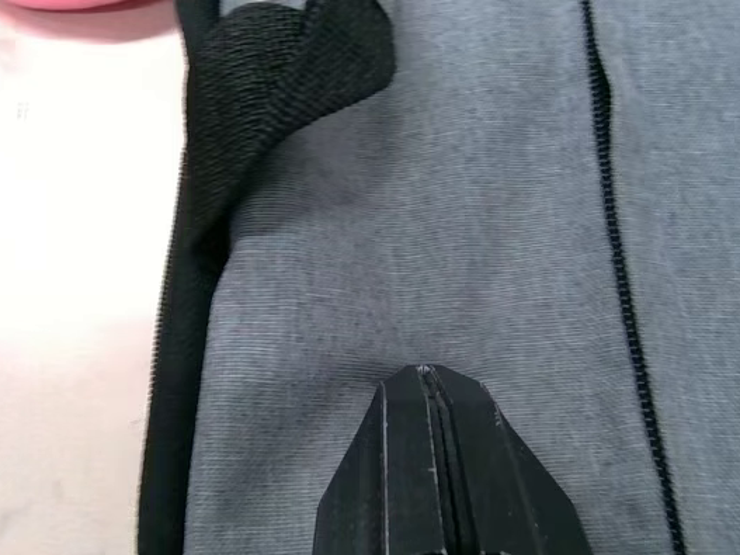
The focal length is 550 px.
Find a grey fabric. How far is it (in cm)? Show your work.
Pixel: (423, 228)
Edges: (208, 337), (624, 337)
Size in the image = 624 - 208 = 416 px
True size ≈ 7.4 cm
Depth = focal length * true size / size in the image = 550 * 7.4 / 416 = 9.8 cm
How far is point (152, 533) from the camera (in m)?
0.088
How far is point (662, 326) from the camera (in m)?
0.098
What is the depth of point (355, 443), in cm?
7.6
